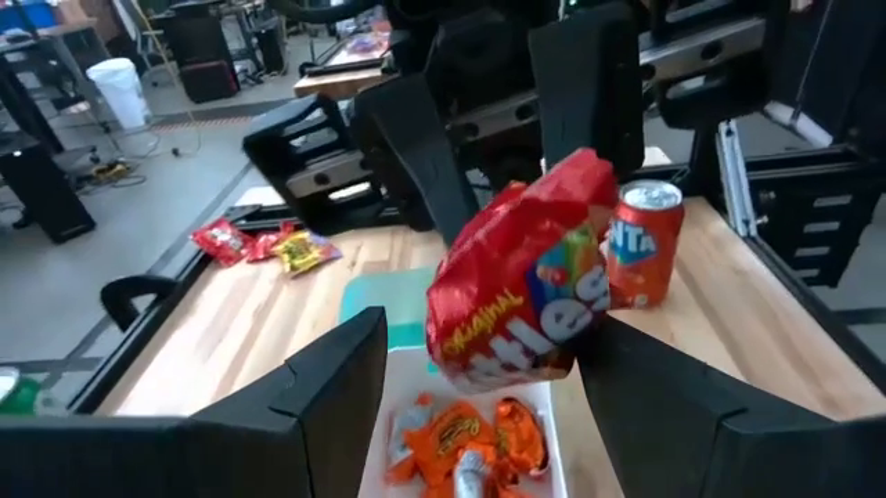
Q: Please estimate how far the white tray orange candy at x=464, y=443 lies ahead of the gripper tips along its pointing axis. Answer in cm.
A: About 17.6 cm along the axis.
Q: Camera frame question: should the TCP go up or down to point at the white tray orange candy at x=464, y=443?
A: Down, in its own frame.
